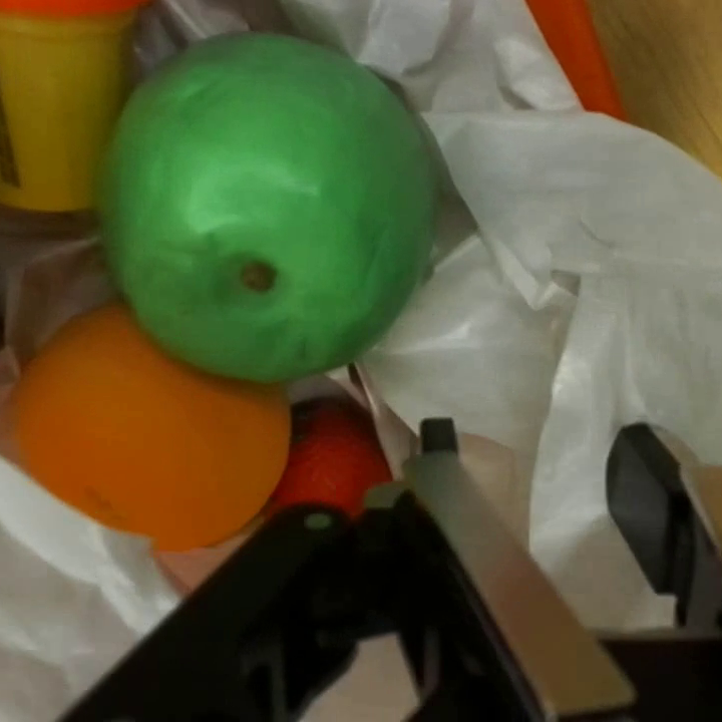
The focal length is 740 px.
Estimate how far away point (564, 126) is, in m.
0.165
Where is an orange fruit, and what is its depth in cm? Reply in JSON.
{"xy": [152, 439], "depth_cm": 18.5}
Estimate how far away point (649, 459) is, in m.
0.151
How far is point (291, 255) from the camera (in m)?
0.149
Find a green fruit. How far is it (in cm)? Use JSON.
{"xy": [268, 187], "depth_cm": 14.4}
